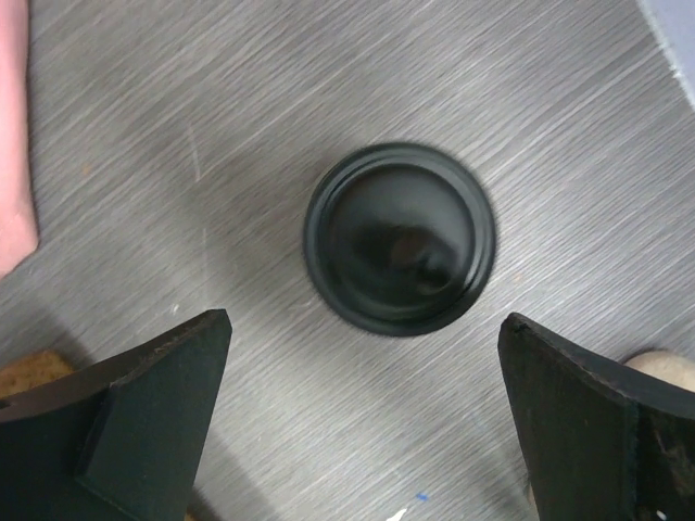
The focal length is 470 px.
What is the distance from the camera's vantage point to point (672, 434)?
63 mm

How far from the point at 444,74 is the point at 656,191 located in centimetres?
13.8

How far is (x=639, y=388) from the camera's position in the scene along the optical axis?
82 millimetres

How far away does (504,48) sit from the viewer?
0.242m

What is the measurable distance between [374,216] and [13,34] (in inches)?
7.90

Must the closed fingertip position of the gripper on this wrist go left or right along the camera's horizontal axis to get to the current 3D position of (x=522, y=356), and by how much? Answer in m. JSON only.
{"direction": "right", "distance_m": 0.044}

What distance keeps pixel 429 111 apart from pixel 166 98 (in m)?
0.133

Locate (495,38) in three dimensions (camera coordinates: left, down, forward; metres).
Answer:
(-0.077, -0.115, 0.241)

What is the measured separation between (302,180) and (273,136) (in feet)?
0.088

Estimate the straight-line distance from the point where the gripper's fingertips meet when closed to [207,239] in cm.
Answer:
12.9

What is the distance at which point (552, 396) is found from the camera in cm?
10.5

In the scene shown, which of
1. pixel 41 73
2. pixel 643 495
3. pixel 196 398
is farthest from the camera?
pixel 41 73

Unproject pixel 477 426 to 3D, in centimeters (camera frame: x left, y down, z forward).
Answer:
(-7.6, 9.7, 27.1)

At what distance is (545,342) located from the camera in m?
0.111

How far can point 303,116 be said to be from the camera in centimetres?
24.2

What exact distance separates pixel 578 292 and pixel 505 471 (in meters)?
0.116

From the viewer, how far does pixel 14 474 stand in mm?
63

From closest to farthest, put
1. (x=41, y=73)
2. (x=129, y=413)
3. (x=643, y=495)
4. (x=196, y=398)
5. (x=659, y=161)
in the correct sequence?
(x=643, y=495) → (x=129, y=413) → (x=196, y=398) → (x=41, y=73) → (x=659, y=161)

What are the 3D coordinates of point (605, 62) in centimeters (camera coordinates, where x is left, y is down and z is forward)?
(-13.8, -10.6, 24.5)

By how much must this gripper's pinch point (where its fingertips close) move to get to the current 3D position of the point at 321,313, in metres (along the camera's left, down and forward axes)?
(0.018, 0.009, 0.108)

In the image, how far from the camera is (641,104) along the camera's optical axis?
0.249 meters

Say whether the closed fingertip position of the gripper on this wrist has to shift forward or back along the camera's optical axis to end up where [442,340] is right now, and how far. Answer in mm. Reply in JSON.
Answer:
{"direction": "forward", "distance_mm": 113}

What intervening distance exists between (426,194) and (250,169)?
13.5cm

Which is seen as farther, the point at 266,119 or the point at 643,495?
the point at 266,119

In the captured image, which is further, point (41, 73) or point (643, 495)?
point (41, 73)

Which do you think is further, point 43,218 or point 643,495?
point 43,218

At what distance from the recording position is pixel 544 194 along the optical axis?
0.254 m
